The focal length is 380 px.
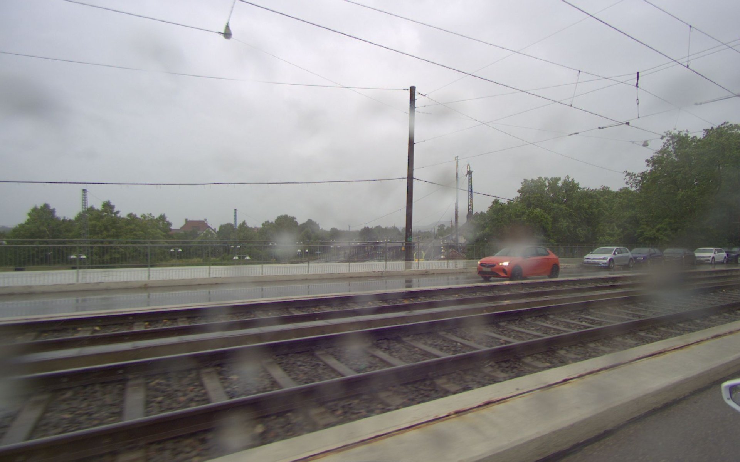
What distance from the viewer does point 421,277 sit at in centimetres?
1964

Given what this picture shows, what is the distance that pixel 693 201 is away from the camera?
4509cm

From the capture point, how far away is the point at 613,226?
4899cm

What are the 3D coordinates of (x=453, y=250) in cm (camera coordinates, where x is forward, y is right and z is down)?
(2714, 577, 115)

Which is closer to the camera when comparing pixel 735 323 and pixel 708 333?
pixel 708 333

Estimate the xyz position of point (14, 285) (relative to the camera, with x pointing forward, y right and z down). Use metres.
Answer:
(11.63, -10.98, 1.54)

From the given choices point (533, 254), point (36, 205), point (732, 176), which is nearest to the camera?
point (533, 254)

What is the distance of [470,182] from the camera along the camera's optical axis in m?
50.6

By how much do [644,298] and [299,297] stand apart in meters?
8.07

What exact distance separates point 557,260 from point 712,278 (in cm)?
513

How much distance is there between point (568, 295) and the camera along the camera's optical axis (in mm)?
8860

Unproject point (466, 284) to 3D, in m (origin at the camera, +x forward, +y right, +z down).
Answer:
(10.48, 2.59, 1.35)

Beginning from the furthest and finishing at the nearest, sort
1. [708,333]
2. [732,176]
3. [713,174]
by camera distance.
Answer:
1. [713,174]
2. [732,176]
3. [708,333]

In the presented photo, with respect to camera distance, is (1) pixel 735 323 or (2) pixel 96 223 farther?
(2) pixel 96 223

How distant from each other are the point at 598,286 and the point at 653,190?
48941 millimetres

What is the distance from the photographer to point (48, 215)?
74.4 meters

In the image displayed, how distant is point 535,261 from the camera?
52.9 feet

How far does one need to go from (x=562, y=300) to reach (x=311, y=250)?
49.3 ft

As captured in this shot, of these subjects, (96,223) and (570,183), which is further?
(570,183)

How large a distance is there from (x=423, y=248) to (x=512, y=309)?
18905mm

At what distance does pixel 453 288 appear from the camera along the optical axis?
10173mm

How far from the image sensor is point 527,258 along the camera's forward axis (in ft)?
51.8

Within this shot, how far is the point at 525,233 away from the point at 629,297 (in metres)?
32.5
